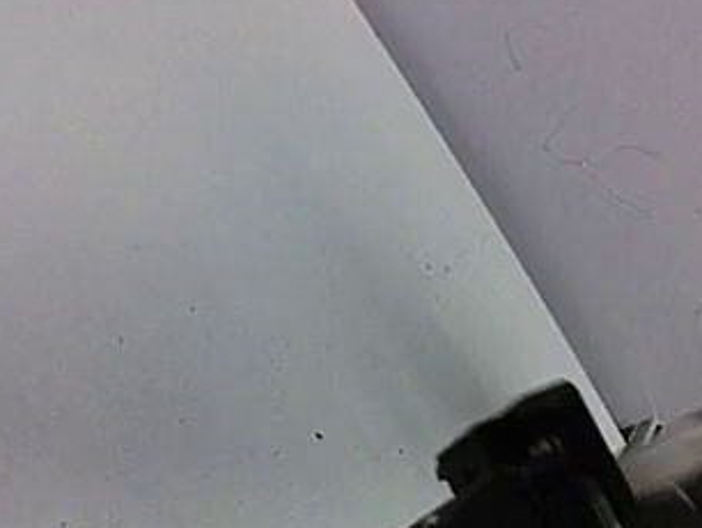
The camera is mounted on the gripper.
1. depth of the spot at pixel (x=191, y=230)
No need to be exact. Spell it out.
Five hundred fifty-four millimetres.
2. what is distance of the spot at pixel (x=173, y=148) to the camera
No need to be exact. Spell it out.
Five hundred seventy-eight millimetres.
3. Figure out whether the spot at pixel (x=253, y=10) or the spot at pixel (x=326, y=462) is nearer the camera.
The spot at pixel (x=326, y=462).
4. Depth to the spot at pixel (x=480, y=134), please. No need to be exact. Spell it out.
Eight hundred fifty-seven millimetres.
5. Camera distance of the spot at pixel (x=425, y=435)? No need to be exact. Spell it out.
Six hundred twenty-one millimetres.
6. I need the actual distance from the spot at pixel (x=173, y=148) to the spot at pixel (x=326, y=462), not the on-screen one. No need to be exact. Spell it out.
Two hundred fifty-eight millimetres.
